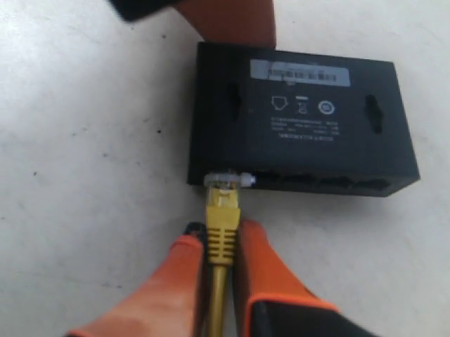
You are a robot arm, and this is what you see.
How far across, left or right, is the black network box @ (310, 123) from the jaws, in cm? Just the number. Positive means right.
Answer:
3.1
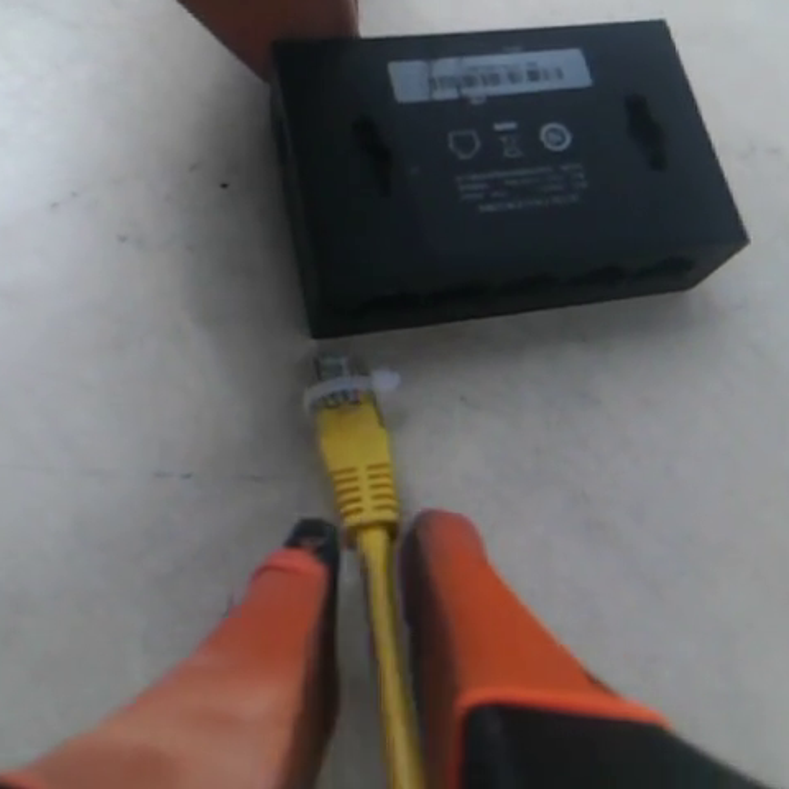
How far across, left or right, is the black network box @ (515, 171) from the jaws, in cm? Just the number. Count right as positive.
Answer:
2.5
